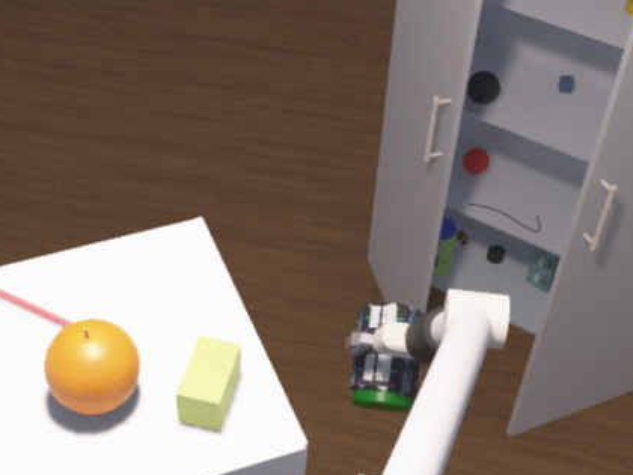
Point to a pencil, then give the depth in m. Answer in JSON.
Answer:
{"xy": [27, 305], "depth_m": 0.930}

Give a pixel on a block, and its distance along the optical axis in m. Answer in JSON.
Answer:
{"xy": [208, 382], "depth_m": 0.841}

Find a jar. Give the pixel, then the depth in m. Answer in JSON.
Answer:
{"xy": [383, 371], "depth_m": 1.269}

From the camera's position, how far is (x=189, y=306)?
37.30 inches

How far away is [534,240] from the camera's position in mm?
2504

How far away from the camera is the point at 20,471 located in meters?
0.815

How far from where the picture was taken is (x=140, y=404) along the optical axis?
86.7 centimetres

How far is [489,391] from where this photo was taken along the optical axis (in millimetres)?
2546

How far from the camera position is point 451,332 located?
983mm

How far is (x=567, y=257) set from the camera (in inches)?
79.98

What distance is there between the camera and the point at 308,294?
108.10 inches
